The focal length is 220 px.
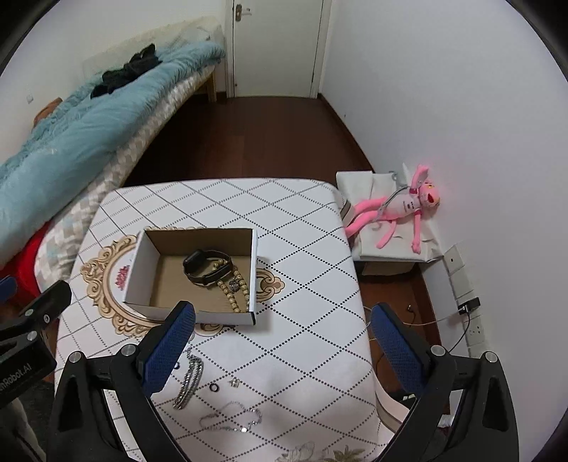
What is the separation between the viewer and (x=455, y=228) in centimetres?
56.0

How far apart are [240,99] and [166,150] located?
101.7 cm

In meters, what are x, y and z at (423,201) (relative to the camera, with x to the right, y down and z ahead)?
(0.482, -0.137, 0.627)

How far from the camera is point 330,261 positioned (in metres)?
0.36

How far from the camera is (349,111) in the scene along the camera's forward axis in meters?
1.29

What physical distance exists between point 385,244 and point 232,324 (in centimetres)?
58.8

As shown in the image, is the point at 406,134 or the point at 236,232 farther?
the point at 406,134

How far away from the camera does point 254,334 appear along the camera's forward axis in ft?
0.93

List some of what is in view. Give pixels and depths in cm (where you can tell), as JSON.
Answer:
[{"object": "box", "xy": [137, 274], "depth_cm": 25.8}, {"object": "black watch", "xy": [206, 265], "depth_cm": 33.3}, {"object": "desk", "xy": [302, 249], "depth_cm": 36.6}, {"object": "thinner necklace", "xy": [231, 418]}, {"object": "black ring", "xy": [214, 387]}, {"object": "bead string", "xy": [236, 291]}]

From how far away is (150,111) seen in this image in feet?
2.05

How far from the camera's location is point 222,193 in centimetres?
42.7

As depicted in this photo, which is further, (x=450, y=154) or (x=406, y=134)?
(x=406, y=134)

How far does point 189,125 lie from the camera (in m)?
1.44

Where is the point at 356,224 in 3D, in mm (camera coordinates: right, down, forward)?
(247, -58, 701)

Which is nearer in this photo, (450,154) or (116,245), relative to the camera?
(116,245)

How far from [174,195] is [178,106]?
0.82 meters

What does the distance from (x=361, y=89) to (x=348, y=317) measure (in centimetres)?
137.3

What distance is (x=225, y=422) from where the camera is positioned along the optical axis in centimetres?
20.7
